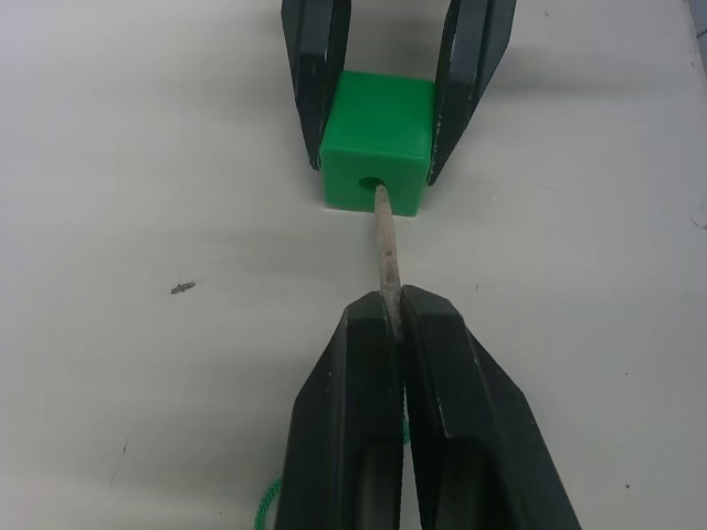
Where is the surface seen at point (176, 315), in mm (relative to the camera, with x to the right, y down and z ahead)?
(-48, 14, 118)

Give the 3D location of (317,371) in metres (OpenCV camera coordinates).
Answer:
(-0.006, 0.017, 0.071)

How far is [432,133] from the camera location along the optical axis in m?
0.116

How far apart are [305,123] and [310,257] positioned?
37 mm

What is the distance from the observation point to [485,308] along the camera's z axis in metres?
0.116

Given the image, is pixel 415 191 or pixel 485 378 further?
pixel 415 191

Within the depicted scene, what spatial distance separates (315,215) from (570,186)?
0.077 m

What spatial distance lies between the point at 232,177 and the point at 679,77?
6.14 inches

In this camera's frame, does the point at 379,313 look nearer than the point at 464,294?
Yes

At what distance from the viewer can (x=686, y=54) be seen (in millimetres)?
153

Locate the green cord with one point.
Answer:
(263, 508)

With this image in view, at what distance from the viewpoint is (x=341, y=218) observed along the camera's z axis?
0.129 meters

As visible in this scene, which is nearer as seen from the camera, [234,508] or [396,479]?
[396,479]

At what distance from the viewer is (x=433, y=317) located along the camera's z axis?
0.075 meters

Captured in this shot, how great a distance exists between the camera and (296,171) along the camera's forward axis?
13.6 cm

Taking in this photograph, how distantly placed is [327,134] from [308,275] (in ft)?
0.126

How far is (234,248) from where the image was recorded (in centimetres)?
12.6

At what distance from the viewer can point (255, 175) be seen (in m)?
0.137
